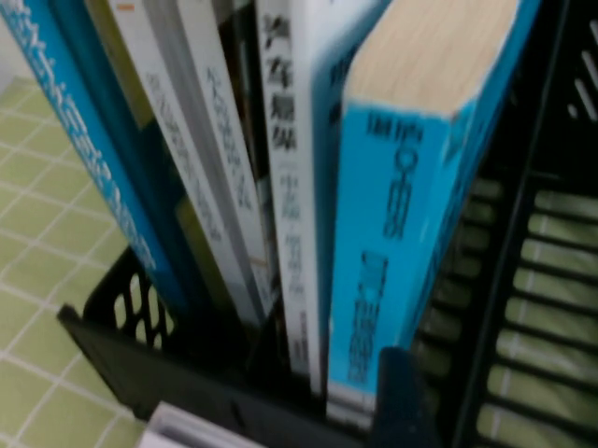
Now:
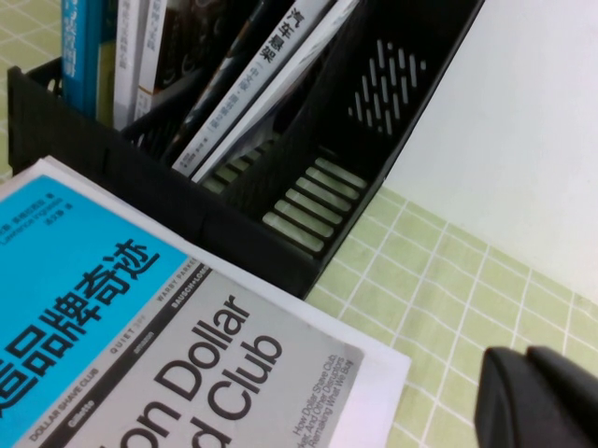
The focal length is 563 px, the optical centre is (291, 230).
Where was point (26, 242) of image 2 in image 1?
out of view
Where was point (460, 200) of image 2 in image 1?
out of view
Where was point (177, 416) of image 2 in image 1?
out of view
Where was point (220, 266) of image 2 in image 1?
out of view
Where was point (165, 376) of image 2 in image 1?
out of view
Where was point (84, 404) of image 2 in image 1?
out of view
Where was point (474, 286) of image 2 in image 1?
out of view
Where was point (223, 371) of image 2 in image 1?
out of view
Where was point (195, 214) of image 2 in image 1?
out of view
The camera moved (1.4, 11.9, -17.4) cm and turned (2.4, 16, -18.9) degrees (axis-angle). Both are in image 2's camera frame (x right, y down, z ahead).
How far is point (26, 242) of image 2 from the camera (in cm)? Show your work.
Same point in image 1: out of view, so can't triangulate
Depth ≈ 34.5 cm
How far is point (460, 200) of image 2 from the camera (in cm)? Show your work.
Same point in image 1: out of view, so can't triangulate
Depth ≈ 55.5 cm
